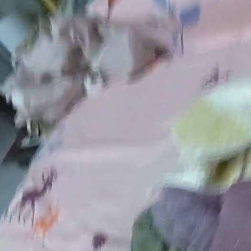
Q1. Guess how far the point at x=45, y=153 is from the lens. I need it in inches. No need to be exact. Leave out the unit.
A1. 23

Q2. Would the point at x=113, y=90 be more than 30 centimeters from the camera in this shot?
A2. Yes

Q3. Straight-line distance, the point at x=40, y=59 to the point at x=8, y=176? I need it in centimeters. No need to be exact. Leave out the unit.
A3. 121

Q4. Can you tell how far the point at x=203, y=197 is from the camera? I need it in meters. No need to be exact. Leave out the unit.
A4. 0.24

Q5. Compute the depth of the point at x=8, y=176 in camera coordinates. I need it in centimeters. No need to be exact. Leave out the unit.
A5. 164

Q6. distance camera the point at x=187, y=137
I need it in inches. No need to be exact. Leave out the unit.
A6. 11

